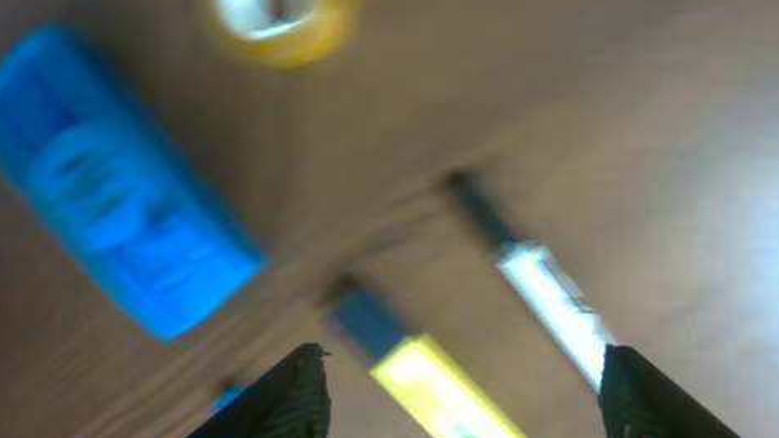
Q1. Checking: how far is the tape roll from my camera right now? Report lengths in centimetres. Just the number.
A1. 24.3

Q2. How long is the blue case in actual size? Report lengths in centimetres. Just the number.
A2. 14.7

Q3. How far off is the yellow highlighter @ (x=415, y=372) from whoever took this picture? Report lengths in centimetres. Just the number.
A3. 23.7

